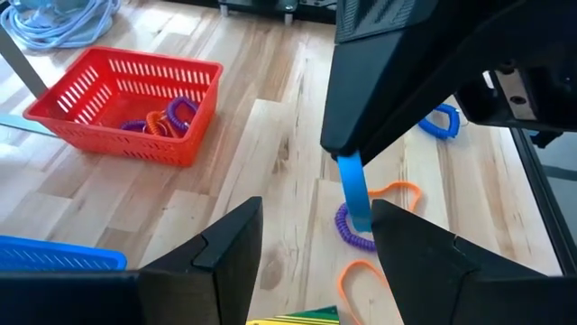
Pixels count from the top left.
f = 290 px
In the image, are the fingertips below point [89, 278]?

No

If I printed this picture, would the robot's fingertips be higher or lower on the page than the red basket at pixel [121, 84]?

Lower

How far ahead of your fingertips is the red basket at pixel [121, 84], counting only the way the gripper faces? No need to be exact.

Around 26 centimeters

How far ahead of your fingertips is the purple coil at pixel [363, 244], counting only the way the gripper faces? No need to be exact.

Around 12 centimeters

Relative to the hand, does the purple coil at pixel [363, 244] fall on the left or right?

Right

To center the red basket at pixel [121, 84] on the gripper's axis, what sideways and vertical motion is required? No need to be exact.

21 centimeters to the left, then 3 centimeters up

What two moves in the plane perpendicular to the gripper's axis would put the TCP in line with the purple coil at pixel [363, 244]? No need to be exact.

5 centimeters to the right, then 10 centimeters down

